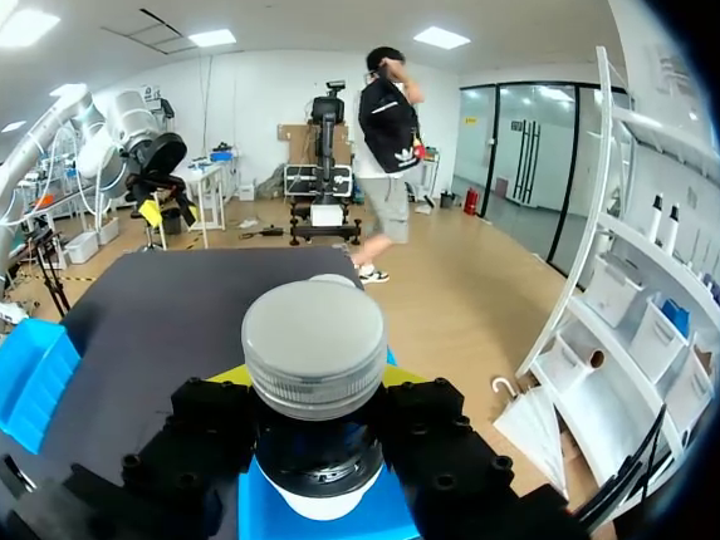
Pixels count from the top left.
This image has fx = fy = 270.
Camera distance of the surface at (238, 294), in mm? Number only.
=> 494
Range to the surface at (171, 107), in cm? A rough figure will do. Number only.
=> 273
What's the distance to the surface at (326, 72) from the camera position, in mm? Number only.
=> 3278
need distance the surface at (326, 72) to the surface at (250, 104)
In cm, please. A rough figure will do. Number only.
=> 128
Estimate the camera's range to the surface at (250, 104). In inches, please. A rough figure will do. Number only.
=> 127
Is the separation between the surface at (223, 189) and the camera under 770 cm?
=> yes
